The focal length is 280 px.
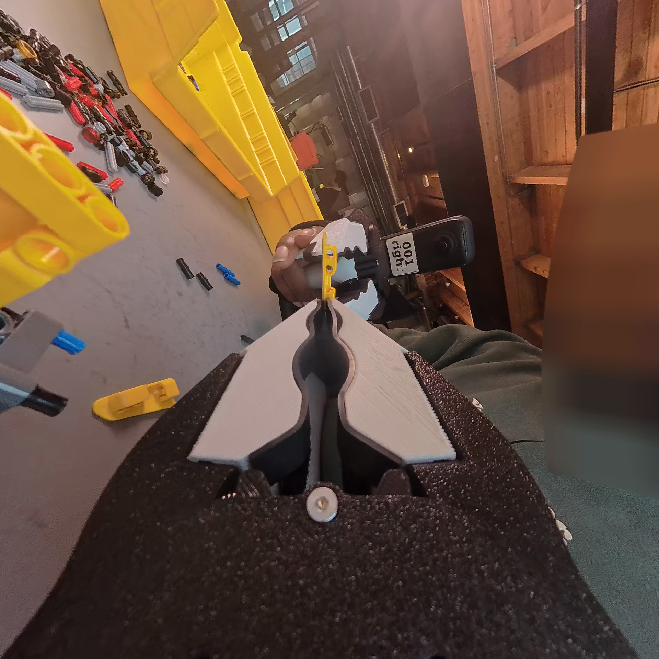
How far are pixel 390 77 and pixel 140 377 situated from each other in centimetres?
538.2

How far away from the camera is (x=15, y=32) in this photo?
14.8 centimetres

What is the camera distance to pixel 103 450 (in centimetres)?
10.8

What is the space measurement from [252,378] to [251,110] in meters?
0.51

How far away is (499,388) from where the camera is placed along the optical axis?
320 millimetres

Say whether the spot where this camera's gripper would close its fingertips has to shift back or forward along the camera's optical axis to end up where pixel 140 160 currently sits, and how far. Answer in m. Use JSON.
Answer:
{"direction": "forward", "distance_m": 0.054}

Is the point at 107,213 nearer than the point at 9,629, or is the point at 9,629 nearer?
the point at 107,213

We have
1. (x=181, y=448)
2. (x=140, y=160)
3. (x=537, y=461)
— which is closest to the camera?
(x=181, y=448)

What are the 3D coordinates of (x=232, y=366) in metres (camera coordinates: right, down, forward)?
(-0.032, 0.012, 0.090)

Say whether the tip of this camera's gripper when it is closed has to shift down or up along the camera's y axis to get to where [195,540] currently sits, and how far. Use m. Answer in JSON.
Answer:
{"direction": "down", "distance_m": 0.050}

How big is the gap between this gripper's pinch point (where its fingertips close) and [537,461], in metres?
0.24

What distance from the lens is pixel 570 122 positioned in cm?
276.8

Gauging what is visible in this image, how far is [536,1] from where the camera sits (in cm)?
253.3

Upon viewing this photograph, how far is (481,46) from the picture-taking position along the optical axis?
113.82 inches

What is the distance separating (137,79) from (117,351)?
26.2 centimetres

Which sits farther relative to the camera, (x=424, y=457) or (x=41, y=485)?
(x=41, y=485)

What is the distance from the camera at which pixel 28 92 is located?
14.0 cm

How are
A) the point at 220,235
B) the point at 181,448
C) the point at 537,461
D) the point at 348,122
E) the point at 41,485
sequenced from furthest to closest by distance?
the point at 348,122 → the point at 220,235 → the point at 537,461 → the point at 41,485 → the point at 181,448

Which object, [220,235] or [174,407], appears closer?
[174,407]

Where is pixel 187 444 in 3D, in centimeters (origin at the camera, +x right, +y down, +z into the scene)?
(-3.4, 2.8, 6.7)

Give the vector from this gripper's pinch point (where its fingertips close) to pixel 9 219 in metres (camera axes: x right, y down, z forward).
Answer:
(-0.052, -0.003, -0.108)

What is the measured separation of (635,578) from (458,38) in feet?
14.75

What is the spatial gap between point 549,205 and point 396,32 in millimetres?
2917

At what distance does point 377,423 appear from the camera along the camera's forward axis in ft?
0.24

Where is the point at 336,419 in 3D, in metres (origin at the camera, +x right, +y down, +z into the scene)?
(0.010, 0.123, 0.378)

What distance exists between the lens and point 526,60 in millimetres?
2890

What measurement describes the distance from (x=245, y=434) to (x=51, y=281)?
0.12 meters
